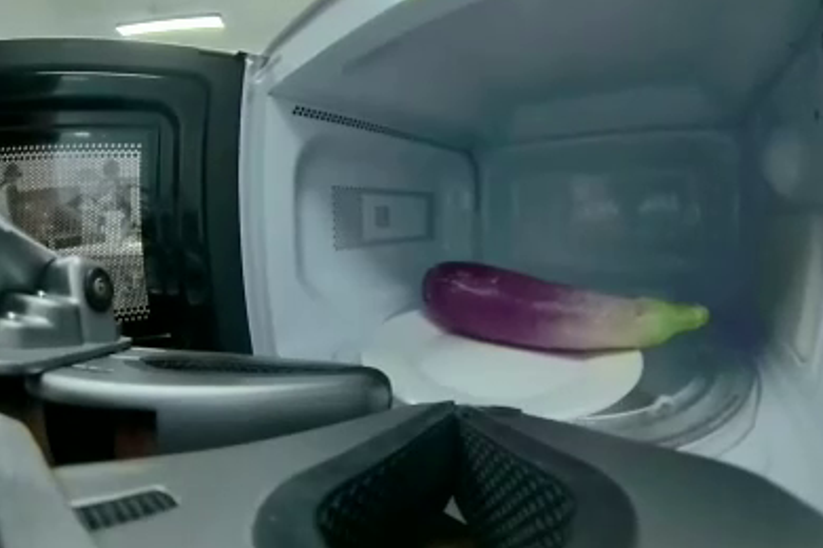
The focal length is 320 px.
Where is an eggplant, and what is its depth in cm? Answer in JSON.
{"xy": [477, 302], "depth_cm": 18.7}
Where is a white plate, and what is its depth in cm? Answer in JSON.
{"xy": [425, 361], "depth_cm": 16.6}
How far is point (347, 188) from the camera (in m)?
0.259
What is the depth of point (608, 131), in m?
0.280
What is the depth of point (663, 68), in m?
0.161
